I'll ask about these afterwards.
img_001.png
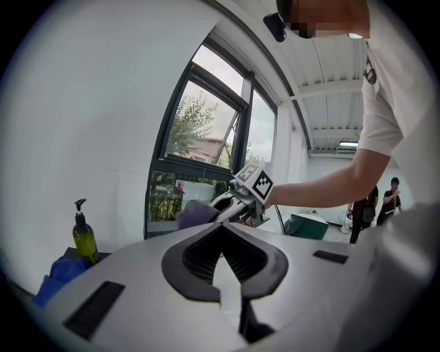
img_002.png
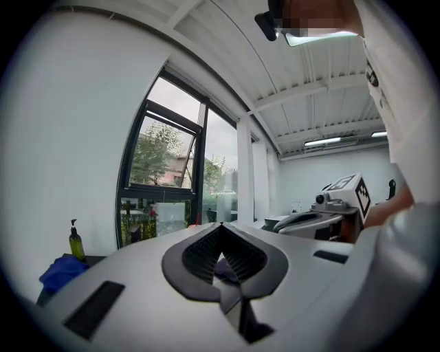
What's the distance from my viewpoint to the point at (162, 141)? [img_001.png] Maybe 0.586 m.
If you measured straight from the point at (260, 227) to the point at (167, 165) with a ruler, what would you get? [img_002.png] Around 1.967 m.
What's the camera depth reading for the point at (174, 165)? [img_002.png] Roughly 1.081 m.
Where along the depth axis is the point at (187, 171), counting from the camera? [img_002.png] 1.200 m from the camera.
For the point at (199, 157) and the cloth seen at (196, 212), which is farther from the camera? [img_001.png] My answer is the point at (199, 157).
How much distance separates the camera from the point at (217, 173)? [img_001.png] It's roughly 0.894 m from the lens.
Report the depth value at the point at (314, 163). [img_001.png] Roughly 3.342 m.
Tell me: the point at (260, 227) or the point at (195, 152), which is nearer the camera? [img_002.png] The point at (195, 152), by the look of it.
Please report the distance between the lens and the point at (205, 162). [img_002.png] Approximately 1.493 m.
